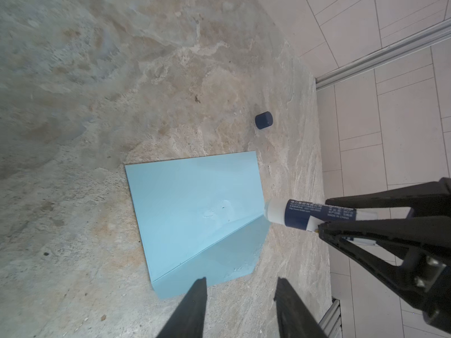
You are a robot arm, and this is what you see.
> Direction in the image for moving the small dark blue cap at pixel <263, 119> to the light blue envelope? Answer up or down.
Down
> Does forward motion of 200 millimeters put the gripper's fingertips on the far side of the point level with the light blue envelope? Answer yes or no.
Yes
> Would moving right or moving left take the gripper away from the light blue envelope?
Right
